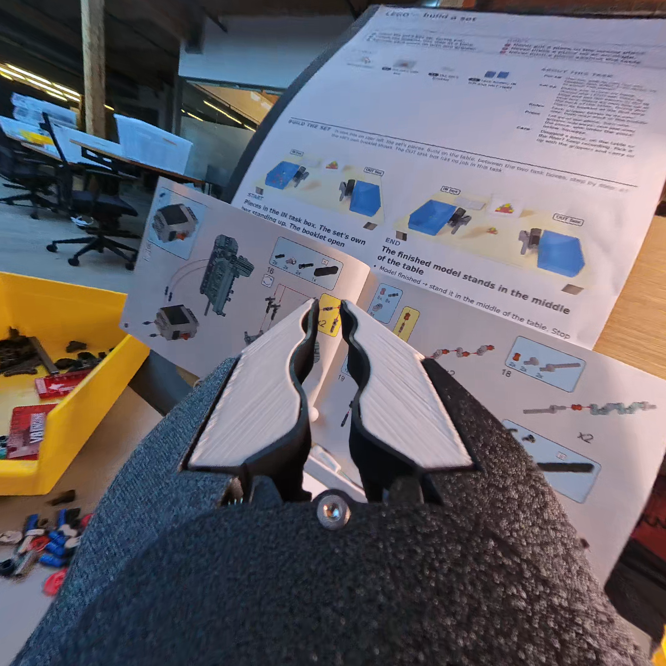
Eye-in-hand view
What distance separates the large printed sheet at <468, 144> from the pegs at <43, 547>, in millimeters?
460
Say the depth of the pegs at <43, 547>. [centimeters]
22.8
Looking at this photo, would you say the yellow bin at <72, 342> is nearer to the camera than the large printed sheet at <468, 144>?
no
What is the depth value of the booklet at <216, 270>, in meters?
0.200
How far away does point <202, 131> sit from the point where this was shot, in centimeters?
495.5
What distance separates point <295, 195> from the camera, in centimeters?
23.0
